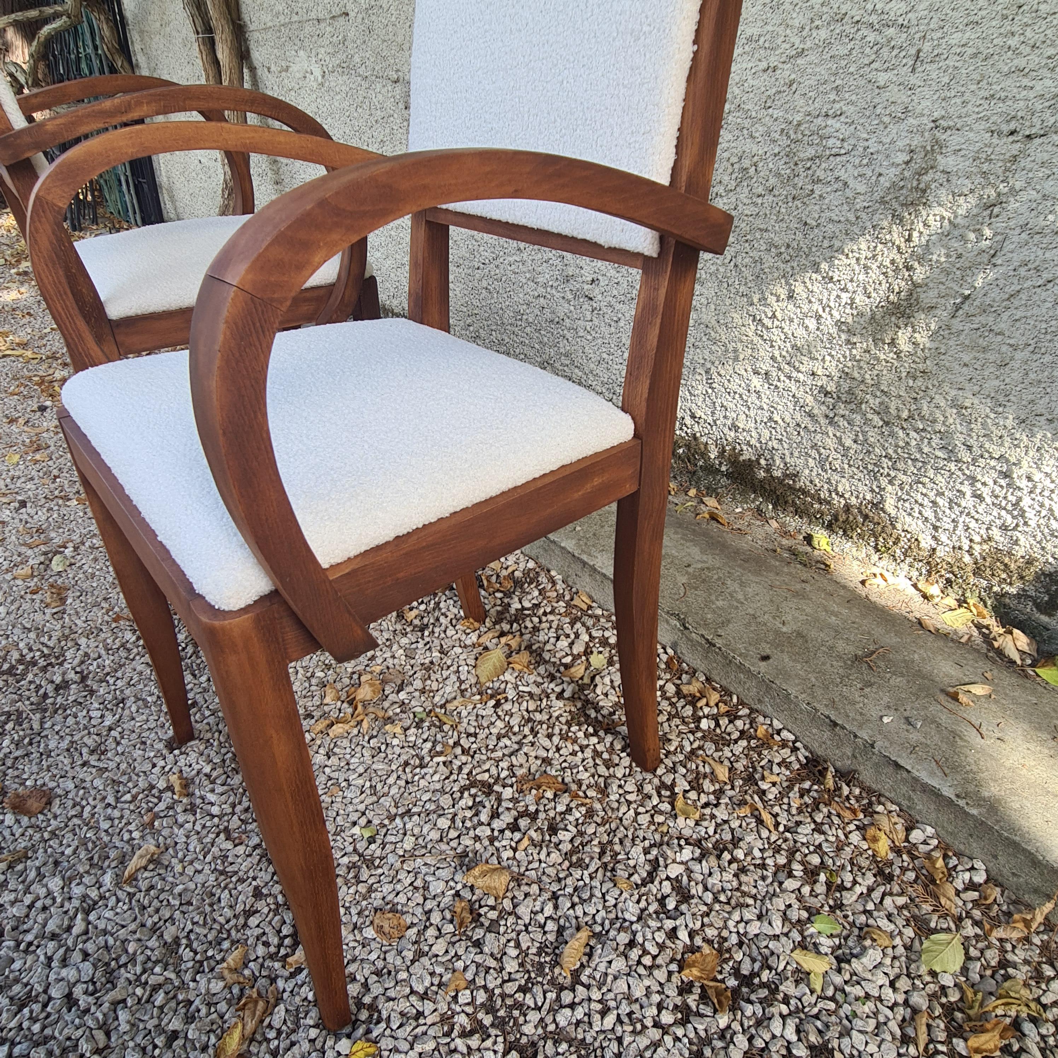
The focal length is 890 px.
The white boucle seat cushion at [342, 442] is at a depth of 0.775 m.
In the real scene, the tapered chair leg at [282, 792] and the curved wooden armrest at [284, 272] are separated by 0.427 m, point to point.
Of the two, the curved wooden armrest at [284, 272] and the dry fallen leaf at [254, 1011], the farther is the dry fallen leaf.
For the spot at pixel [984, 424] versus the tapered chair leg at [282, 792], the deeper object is the spot at pixel [984, 424].
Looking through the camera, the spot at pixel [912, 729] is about 1.142 m away.
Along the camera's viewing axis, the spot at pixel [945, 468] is 1.297 m out.
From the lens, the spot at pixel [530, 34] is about 0.901 m away.
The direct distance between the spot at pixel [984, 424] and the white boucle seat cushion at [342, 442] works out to 0.919 m.
